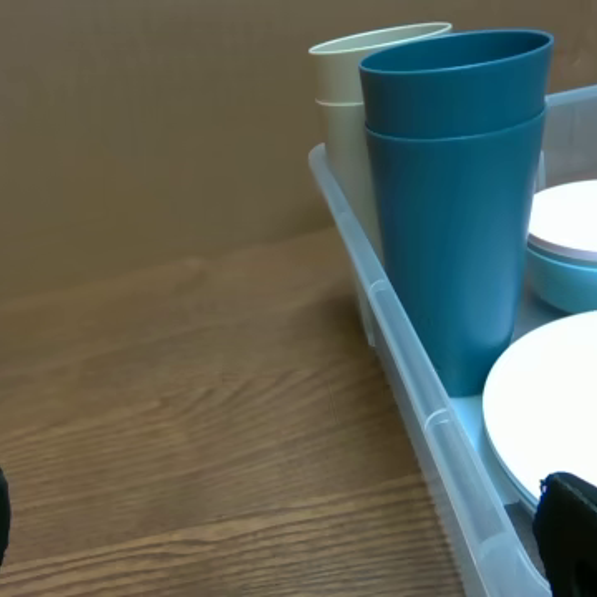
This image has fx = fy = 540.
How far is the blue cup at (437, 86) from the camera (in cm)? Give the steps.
True span ≈ 8.1 cm
Opposite edges: (364, 95), (545, 75)
Apparent span = √((545 - 364)² + (95 - 75)²) = 182 px
Depth = focal length · true span / apparent span = 540 · 8.1 / 182 = 24.0 cm
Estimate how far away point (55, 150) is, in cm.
55.8
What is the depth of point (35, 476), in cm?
36.1
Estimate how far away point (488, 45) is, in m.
0.28
